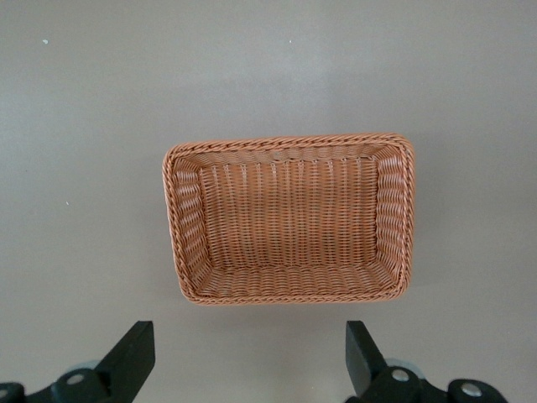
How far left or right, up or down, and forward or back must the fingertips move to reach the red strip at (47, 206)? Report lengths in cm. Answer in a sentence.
There isn't a red strip in this view.
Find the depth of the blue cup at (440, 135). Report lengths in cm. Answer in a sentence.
No blue cup in view, so I can't say.
At which pixel can you see the brown basket, and how far away, in cm?
(284, 143), 43.3 centimetres
